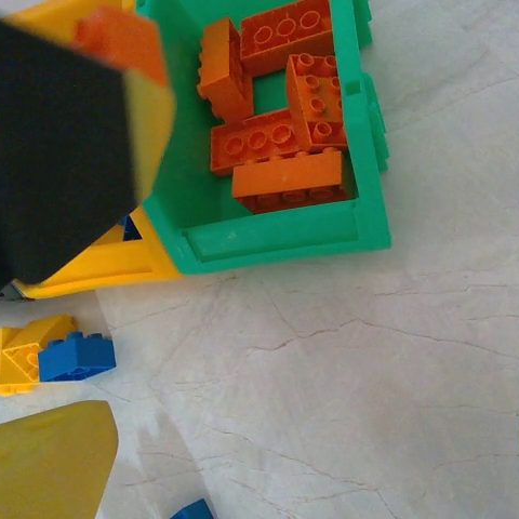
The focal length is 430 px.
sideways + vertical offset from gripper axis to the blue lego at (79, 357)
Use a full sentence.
The in-plane displacement from the gripper axis to the blue lego at (79, 357) amounts to 14.3 cm to the left and 9.4 cm down.

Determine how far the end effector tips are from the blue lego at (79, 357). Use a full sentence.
The blue lego at (79, 357) lies roughly 21.9 cm from the fingertips.

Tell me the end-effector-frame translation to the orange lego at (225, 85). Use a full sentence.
The gripper-frame move from the fingertips to the orange lego at (225, 85) is 5.2 cm to the left, 5.5 cm up and 19.8 cm forward.

